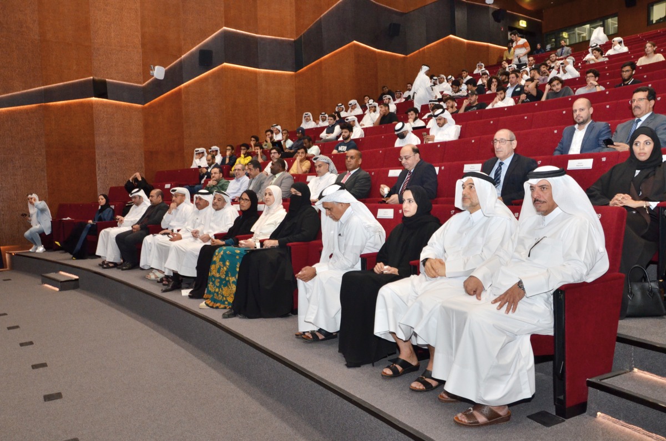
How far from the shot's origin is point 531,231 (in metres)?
2.33

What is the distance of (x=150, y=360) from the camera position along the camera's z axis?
344 cm

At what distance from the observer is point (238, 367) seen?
10.3 ft

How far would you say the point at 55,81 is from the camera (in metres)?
9.45

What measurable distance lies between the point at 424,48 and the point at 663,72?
8711 mm

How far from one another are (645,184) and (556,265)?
1.18 meters

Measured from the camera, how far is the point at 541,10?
18609 mm

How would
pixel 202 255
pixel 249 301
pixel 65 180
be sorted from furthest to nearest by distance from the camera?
pixel 65 180 → pixel 202 255 → pixel 249 301

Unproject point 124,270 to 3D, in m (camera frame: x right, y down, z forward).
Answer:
(-2.42, 0.59, 5.87)

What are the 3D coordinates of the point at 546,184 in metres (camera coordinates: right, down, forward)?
(0.95, -0.16, 2.24)

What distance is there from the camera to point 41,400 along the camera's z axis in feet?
9.32

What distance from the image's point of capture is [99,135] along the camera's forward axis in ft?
32.7

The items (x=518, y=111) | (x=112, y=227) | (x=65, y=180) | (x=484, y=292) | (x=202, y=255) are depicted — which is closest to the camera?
(x=484, y=292)

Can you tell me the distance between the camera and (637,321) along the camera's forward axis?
7.73 ft

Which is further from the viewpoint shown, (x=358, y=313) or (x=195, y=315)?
(x=195, y=315)

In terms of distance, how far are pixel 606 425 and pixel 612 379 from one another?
0.19m

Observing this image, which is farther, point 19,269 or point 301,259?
point 19,269

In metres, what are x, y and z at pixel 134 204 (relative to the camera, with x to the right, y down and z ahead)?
(-2.71, -0.22, 6.89)

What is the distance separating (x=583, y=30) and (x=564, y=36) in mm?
702

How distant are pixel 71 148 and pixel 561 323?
9.87 meters

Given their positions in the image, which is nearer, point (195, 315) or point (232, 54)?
point (195, 315)

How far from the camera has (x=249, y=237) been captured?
14.8ft

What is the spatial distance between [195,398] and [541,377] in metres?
1.81
